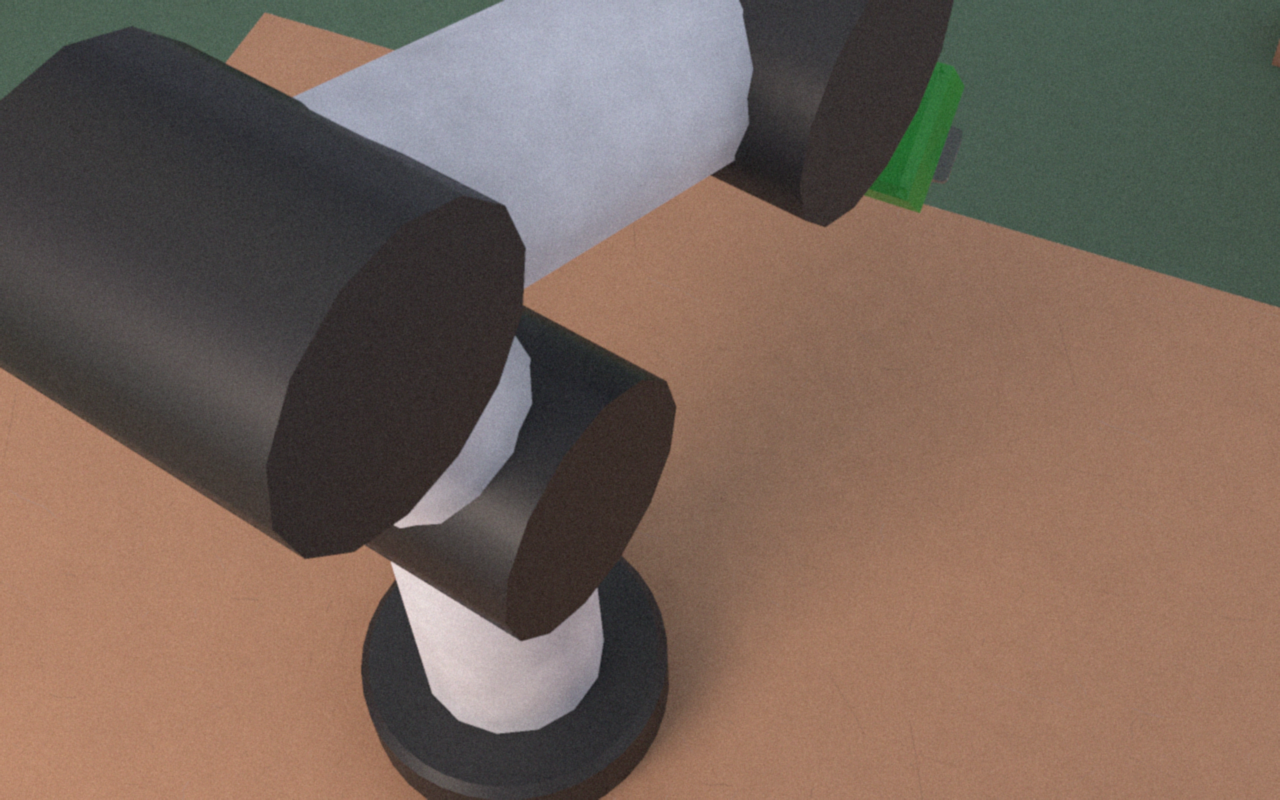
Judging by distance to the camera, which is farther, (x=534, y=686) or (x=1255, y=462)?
(x=1255, y=462)

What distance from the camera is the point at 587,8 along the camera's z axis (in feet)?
1.630

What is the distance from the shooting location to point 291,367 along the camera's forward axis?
38.1cm

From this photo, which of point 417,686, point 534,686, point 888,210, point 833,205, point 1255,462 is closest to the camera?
point 833,205

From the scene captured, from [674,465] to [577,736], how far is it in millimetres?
162

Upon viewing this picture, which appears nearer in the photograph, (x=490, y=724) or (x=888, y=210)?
(x=490, y=724)

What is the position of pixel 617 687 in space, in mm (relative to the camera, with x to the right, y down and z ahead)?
(-9, 120, 722)

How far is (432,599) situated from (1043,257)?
411 millimetres

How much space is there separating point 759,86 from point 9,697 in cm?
45.9

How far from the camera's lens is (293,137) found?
414mm

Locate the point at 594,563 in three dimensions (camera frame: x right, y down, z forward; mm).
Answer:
(-16, 57, 606)

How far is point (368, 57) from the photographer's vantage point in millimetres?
989

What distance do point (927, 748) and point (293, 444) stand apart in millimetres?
422

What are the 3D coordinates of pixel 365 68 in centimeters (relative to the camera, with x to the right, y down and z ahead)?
(-7.4, -9.0, 47.0)

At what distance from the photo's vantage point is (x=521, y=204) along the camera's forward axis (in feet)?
1.513

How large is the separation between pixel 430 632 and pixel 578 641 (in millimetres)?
62

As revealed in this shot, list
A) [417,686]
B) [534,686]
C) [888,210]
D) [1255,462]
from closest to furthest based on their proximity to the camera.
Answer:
[534,686] → [417,686] → [1255,462] → [888,210]

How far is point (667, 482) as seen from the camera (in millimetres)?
819

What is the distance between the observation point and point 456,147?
0.449 m

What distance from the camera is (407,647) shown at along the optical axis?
73.6 cm

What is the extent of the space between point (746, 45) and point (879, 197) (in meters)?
0.215

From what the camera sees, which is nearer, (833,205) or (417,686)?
(833,205)

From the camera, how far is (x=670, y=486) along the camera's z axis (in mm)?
818
